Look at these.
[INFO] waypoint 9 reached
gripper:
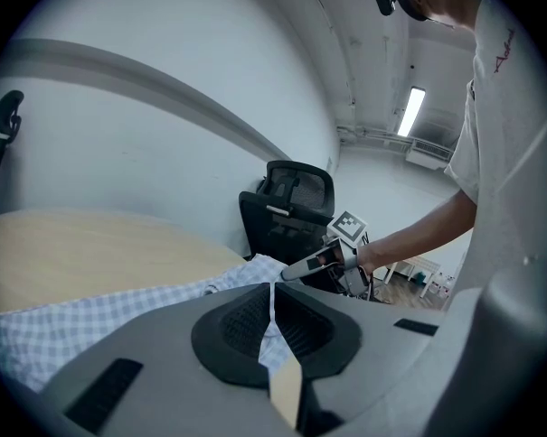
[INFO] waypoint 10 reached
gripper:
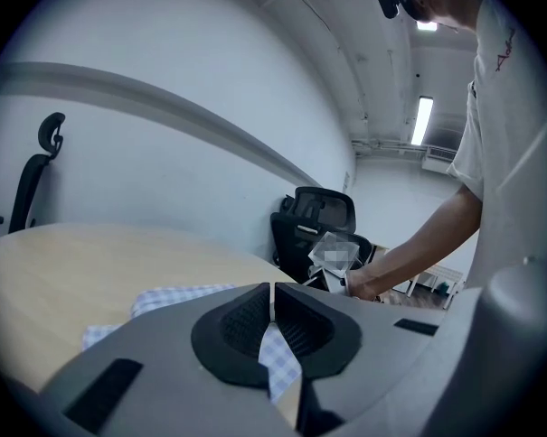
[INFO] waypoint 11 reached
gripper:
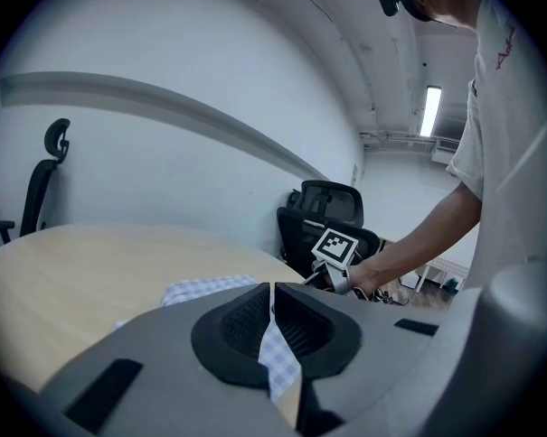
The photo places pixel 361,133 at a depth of 2.70 m.
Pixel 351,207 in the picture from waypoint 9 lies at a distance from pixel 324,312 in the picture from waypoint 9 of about 3.87 m.
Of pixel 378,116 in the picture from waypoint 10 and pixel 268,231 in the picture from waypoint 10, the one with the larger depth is pixel 378,116 in the picture from waypoint 10.
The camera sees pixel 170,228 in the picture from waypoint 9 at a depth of 0.44 m.
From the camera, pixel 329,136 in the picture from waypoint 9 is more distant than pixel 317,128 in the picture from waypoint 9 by 0.55 m.
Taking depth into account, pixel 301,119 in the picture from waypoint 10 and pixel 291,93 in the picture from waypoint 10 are 0.32 m apart.
